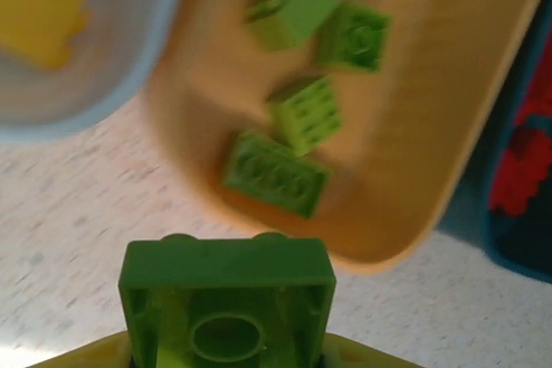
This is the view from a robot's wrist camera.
**Question:** With y measured upward from the image's bottom edge, which of the green brick at <264, 171> or the light green lego at <304, 107> comes first when sorting by y descending?
**Answer:** the light green lego

**Question:** If you crop this photo from the top edge downward, is the green brick at <264, 171> the last of the two to be cut away, compared with the light green lego at <304, 107>?
**Answer:** yes

